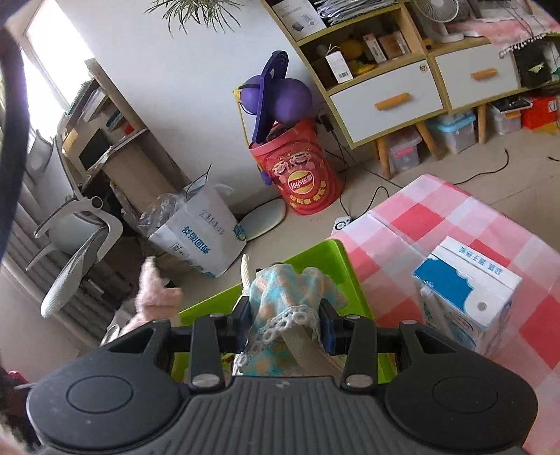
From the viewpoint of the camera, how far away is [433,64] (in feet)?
1.895

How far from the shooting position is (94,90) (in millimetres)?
926

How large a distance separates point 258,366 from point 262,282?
0.043 meters

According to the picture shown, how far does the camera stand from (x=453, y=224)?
10.66 inches

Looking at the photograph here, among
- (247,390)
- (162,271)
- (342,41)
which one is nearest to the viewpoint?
(247,390)

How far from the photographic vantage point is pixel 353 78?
67.1 centimetres

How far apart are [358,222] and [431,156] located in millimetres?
758

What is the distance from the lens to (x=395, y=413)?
0.042 meters

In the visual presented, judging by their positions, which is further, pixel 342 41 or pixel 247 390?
pixel 342 41

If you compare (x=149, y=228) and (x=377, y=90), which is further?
(x=149, y=228)

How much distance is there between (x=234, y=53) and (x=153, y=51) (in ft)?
1.260

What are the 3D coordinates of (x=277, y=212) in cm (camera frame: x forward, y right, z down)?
(117.9, -2.0, -13.8)

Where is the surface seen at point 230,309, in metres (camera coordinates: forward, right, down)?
(0.321, -0.066, 0.085)

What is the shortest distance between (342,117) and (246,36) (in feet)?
1.768

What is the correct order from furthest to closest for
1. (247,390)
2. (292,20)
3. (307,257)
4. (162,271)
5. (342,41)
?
(162,271)
(342,41)
(292,20)
(307,257)
(247,390)

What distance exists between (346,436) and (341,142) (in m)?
1.072

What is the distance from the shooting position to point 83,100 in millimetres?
940

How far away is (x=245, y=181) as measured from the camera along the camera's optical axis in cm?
125.2

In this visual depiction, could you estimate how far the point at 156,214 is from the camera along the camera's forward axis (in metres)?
1.005

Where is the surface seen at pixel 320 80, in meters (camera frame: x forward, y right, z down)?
(0.713, 0.124, -0.521)

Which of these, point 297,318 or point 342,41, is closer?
point 297,318

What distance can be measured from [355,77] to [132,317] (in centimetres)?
131.0

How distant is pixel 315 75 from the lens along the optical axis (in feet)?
2.204
